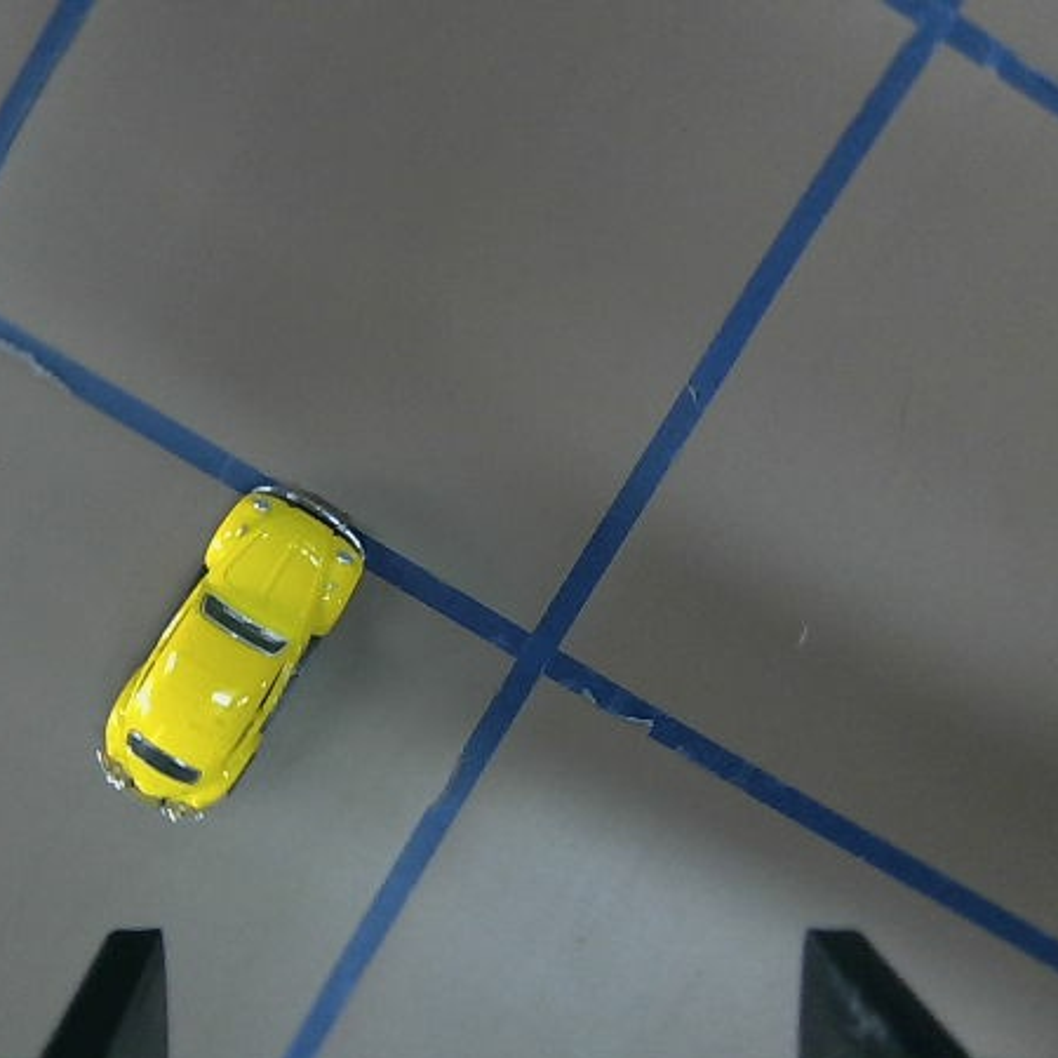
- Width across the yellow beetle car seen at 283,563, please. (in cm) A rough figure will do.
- roughly 4 centimeters
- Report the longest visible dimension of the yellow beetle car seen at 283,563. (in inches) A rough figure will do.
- roughly 4 inches
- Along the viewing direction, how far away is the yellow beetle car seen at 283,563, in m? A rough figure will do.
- roughly 0.31 meters
